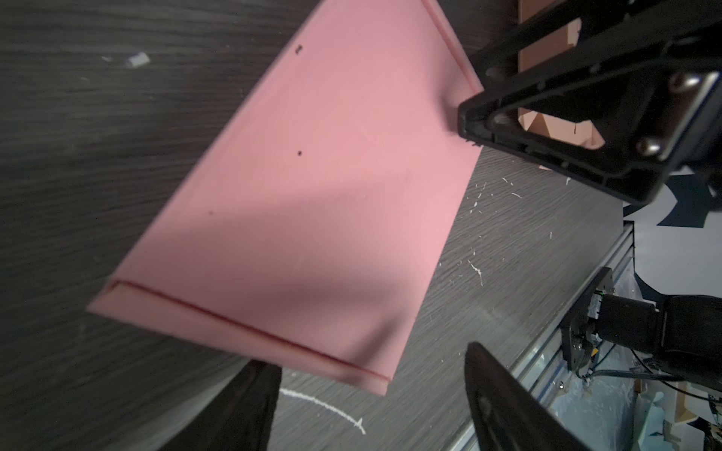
Query: Give the two-axis move, ignoring depth, that centers the gripper on the cardboard at 279,267. I need it in cm. Number only. Positive means right and up.
Result: -2.8, 3.8
